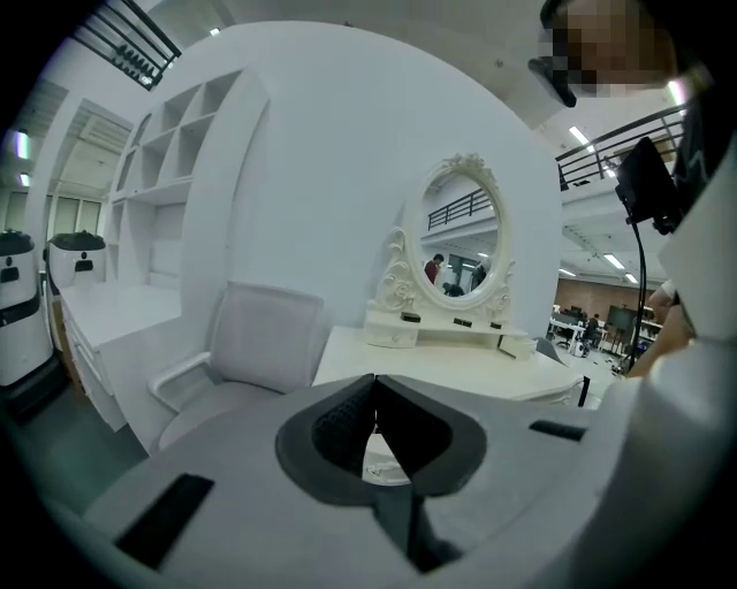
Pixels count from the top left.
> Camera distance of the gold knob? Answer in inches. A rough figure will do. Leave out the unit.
Gold knob not found.
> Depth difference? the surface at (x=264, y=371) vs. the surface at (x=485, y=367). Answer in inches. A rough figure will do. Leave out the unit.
4
